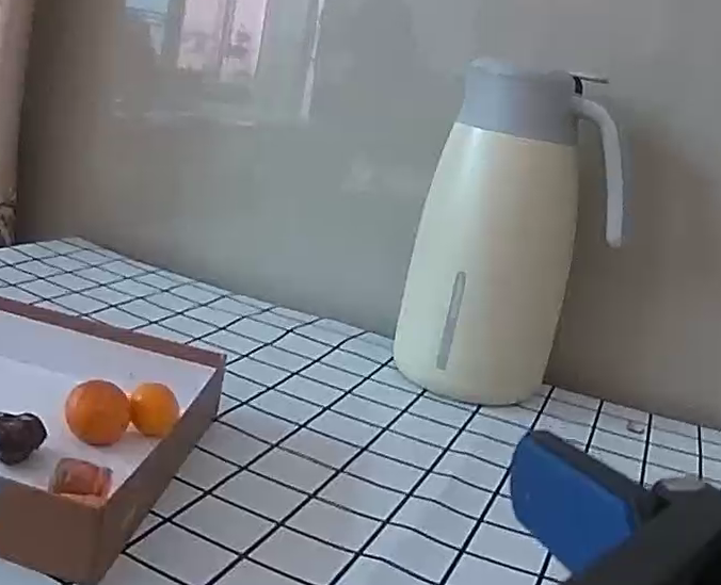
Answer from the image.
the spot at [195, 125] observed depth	83.7cm
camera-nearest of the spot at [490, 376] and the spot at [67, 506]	The spot at [67, 506]
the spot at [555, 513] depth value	12.4cm
